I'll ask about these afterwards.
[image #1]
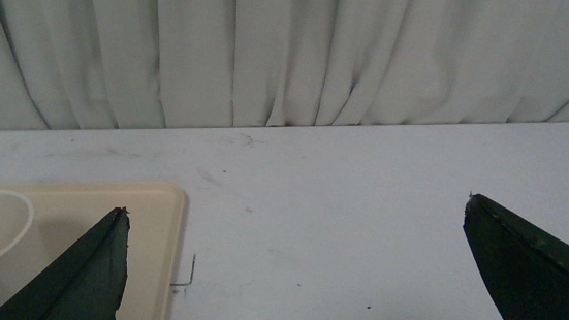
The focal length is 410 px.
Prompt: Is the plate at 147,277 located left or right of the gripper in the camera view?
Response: left

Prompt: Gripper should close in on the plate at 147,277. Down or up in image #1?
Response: down

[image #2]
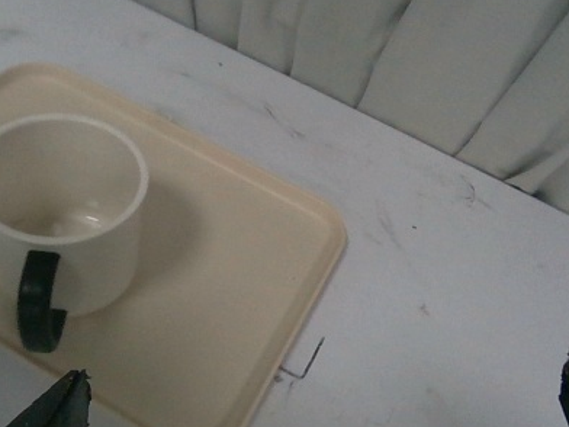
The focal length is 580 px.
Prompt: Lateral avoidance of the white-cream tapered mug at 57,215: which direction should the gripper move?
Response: right

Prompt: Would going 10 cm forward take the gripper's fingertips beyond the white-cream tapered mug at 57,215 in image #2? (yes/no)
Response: no

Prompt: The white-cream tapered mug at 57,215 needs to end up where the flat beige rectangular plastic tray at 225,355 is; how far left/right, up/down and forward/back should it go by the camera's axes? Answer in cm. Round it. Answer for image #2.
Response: right: 12 cm, then down: 9 cm, then back: 3 cm

